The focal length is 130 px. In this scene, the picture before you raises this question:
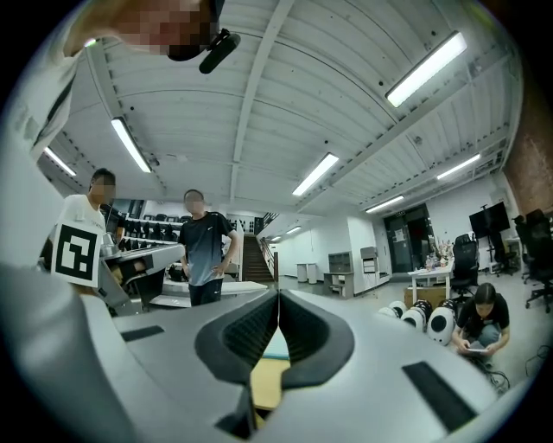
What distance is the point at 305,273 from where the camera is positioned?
511.7cm

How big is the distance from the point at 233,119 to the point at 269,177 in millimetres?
1460

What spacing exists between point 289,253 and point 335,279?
259.3cm

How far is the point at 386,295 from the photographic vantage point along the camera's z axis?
2535 millimetres

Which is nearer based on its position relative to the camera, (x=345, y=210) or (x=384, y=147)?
(x=384, y=147)

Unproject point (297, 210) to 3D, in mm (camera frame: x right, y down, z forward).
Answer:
(575, -462, 4096)

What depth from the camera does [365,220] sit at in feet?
13.399

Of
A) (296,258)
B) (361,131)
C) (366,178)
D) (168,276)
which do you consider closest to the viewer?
(361,131)

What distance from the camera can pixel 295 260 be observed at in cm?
582.4

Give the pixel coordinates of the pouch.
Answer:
(276, 343)

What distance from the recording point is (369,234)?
398.0cm

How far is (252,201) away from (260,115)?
2.513 meters

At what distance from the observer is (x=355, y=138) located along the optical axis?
1.725m

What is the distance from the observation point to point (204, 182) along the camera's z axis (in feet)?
9.177

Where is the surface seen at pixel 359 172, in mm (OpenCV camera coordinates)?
(1780, -1181, 2539)

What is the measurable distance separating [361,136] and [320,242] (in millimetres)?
3678

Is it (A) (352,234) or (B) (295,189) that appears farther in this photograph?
(A) (352,234)

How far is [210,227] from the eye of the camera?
3.749 ft
